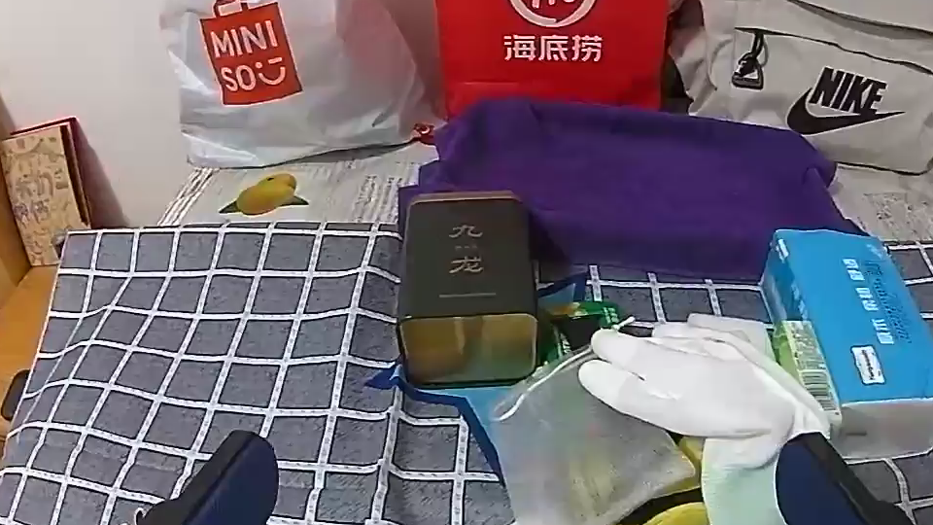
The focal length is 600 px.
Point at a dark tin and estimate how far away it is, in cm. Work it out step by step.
Position in the image: (466, 306)
Endpoints: (399, 290), (536, 290)
Size in the image = 536 - 399 = 137 px
Actual size ≈ 7.8 cm
Distance = focal length * actual size / size in the image = 600 * 7.8 / 137 = 34.2 cm
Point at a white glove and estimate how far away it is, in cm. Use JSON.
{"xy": [695, 379], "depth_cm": 27.8}
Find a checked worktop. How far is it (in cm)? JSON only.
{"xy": [248, 369], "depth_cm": 35.8}
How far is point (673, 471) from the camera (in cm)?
26.5
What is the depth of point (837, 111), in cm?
54.9
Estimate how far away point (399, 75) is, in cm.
55.6
